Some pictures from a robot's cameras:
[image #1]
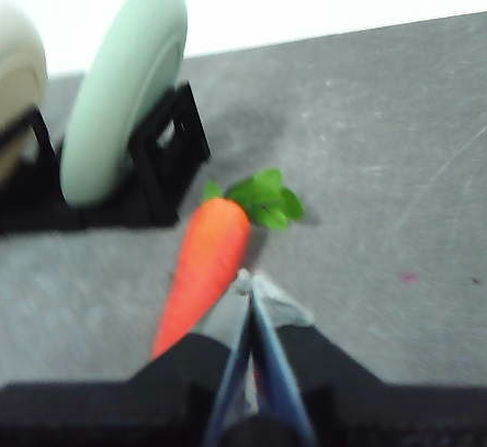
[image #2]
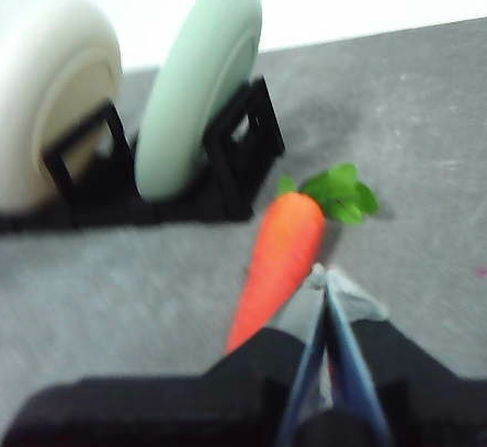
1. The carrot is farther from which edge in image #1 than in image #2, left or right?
right
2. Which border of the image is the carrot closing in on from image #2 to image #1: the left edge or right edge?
left edge
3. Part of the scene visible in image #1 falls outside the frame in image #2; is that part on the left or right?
right
